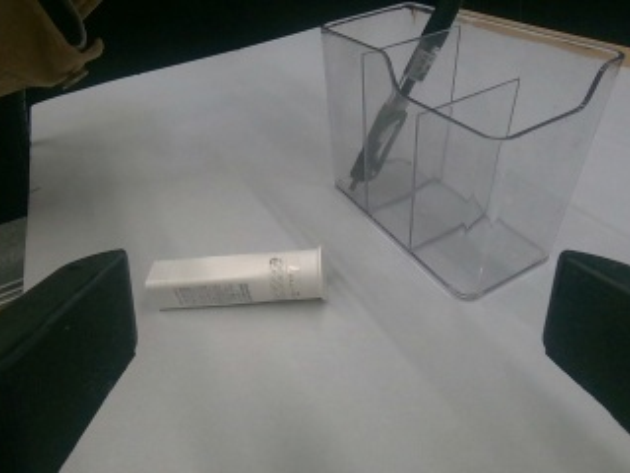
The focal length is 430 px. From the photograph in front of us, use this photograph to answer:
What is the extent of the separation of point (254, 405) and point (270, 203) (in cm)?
14.1

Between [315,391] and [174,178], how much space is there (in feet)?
0.676

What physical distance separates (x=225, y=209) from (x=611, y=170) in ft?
0.811

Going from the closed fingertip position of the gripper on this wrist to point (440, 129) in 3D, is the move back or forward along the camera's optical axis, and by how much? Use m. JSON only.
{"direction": "forward", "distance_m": 0.060}

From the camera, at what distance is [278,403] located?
0.573ft

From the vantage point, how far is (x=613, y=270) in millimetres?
76

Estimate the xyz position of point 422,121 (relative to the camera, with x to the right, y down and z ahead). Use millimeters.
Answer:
(44, -48, 180)

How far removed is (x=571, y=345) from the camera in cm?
8.3

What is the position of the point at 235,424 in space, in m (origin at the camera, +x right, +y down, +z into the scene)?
(-0.032, 0.075, 0.169)

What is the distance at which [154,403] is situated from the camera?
178 mm

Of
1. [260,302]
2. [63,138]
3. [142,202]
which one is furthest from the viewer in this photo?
[63,138]

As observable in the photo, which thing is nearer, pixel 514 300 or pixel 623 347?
pixel 623 347

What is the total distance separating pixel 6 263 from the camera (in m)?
1.331

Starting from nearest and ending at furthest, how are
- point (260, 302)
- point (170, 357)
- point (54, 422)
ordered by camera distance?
point (54, 422)
point (170, 357)
point (260, 302)

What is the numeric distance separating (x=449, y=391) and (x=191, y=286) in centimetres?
12.4

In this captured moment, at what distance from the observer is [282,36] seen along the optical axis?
0.616 metres

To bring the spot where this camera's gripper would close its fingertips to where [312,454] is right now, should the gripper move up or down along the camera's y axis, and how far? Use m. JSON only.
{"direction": "down", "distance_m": 0.074}

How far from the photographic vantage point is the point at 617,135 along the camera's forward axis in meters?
0.309

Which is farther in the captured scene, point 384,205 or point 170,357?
point 384,205

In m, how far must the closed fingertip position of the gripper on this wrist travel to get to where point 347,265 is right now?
0.121

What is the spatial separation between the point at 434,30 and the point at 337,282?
0.137 meters

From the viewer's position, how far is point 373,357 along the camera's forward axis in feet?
0.615

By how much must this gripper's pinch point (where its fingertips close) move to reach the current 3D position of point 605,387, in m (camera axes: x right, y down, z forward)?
(0.048, 0.020, -0.036)

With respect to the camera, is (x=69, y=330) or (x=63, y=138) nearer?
(x=69, y=330)

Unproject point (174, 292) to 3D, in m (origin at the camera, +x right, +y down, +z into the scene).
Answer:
(-0.070, 0.028, 0.208)

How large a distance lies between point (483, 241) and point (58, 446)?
167mm

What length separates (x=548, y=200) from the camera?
19.1 cm
